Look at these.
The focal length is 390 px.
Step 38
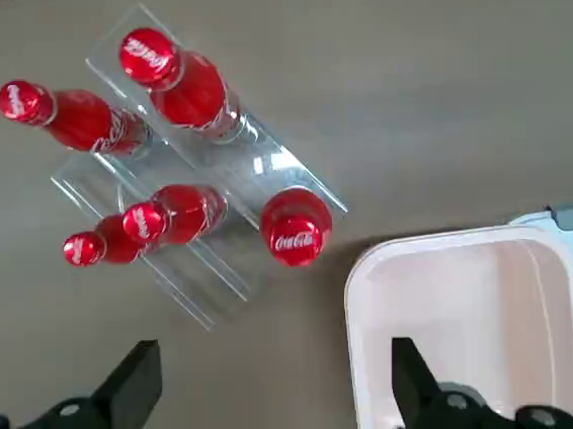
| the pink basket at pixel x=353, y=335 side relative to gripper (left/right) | Right. |
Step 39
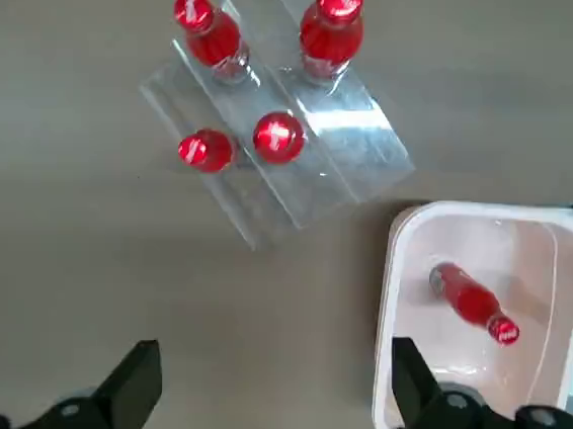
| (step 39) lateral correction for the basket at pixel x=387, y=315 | Right. |
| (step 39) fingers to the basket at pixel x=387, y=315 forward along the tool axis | 0.303 m. |
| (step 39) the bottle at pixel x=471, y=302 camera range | 0.488 m. |
